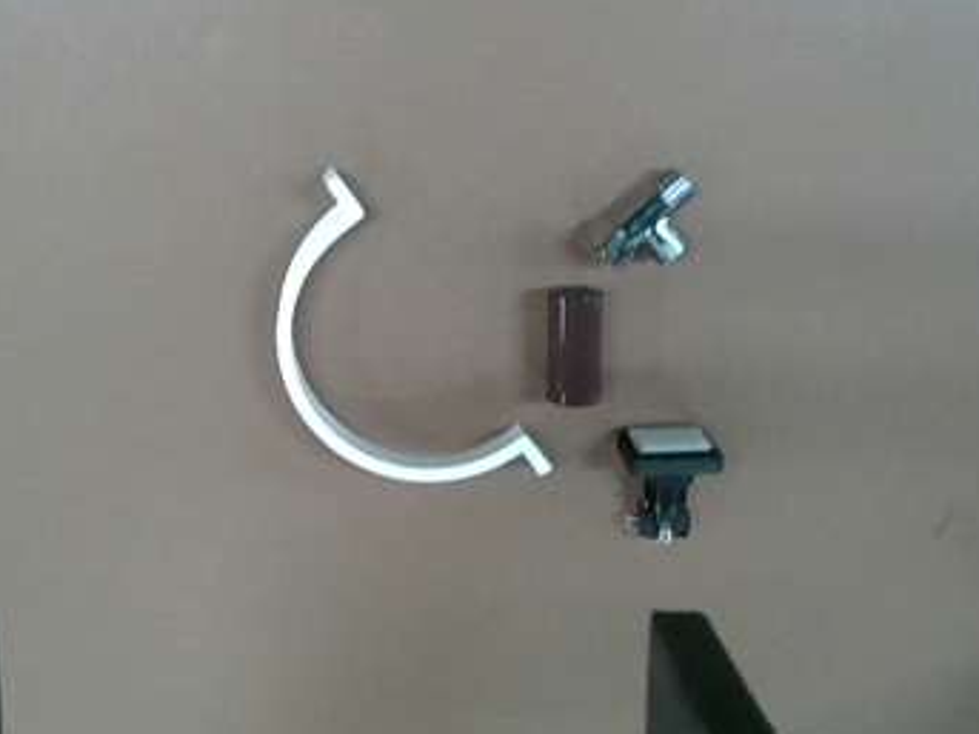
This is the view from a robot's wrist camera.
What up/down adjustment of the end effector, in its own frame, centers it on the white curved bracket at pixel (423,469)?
9.1 cm down

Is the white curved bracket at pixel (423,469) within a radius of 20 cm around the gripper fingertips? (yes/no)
No

